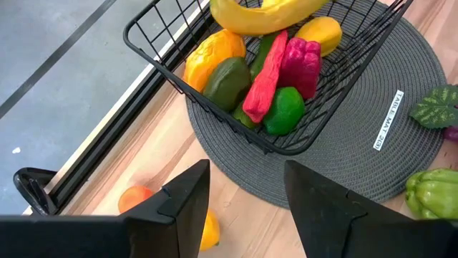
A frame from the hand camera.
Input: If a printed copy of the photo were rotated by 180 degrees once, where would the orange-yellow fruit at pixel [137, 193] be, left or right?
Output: right
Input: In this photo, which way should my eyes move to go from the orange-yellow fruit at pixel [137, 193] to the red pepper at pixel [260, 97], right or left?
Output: right
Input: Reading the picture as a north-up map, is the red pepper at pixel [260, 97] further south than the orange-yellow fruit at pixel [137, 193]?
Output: no
